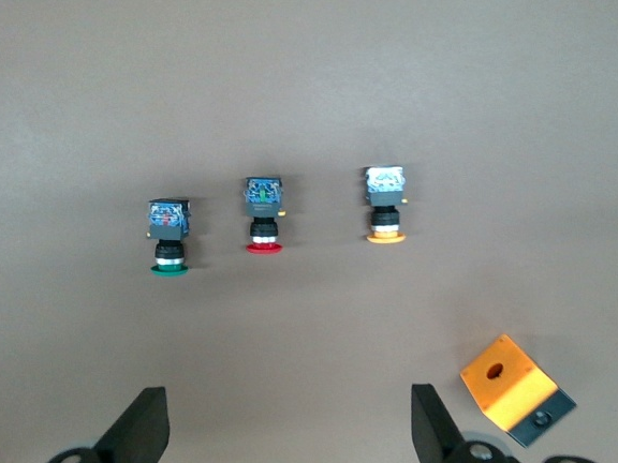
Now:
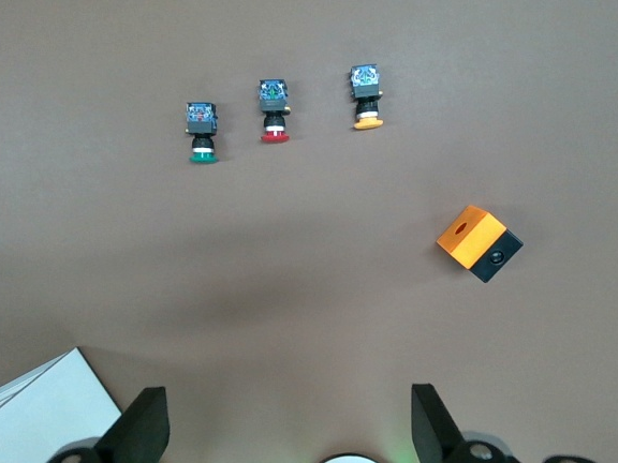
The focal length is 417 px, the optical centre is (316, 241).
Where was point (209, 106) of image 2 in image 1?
[179, 206]
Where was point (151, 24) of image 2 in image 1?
[106, 93]
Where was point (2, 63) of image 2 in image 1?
out of view
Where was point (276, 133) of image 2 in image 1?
[266, 245]
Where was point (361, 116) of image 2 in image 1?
[377, 229]
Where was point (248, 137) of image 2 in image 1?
[230, 241]
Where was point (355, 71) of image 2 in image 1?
[373, 173]
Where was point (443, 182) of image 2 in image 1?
[474, 306]
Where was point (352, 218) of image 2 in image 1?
[357, 343]
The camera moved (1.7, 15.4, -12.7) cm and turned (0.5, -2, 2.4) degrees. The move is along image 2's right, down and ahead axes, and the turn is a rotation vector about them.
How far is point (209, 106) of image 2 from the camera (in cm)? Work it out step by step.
In image 1: (179, 206)
Lens distortion: small
With the camera's turn undone = (179, 206) rotated by (-0.5, 2, -2.4) degrees = (194, 215)
Disparity in y = 215 - 106 = 109 px
Pixels from centre = 215 - 241 = -26 px
Depth = (focal length · move down - pixels from centre · move ahead) / disparity = (417 · 15.4 - (-26) · (-12.7)) / 109 = (6421.8 - 330.2) / 109 = 6091.6 / 109 = 55.9 cm
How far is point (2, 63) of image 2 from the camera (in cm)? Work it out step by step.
In image 1: out of view, so can't triangulate
Estimated depth ≈ 56.7 cm
